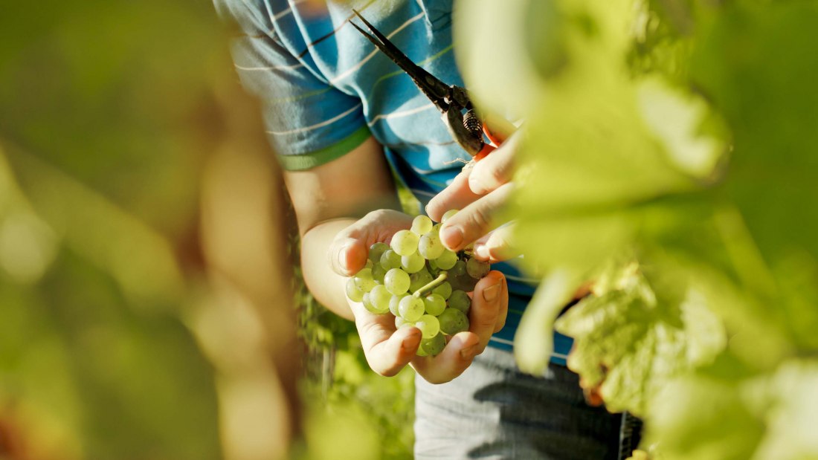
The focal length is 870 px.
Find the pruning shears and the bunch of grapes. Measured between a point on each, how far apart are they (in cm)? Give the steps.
Pruning shears: at (445, 99), depth: about 50.6 cm
Bunch of grapes: at (419, 284), depth: about 57.1 cm
Offset in the image plane: about 11.2 cm
Depth offset = 57.1 - 50.6 = 6.5 cm
Distance = sqrt(offset in the image plane^2 + depth offset^2) = sqrt(11.2^2 + 6.5^2) = 12.9 cm
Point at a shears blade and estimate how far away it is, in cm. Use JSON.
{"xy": [407, 65], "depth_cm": 46.0}
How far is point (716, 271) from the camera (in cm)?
27.2
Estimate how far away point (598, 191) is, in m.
0.26
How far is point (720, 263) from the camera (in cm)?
27.1
